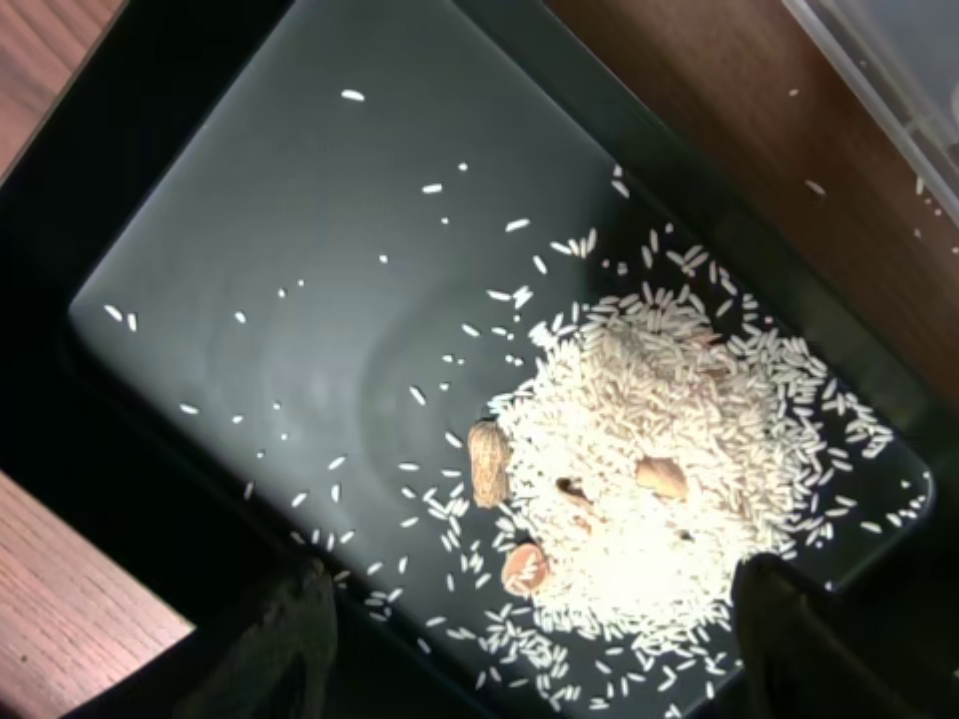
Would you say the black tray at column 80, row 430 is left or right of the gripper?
left
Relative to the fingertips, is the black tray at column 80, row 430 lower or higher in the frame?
Higher
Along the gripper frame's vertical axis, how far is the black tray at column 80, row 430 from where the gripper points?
0.036 m down
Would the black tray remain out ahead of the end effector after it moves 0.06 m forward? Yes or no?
Yes
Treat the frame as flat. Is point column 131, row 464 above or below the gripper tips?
Above
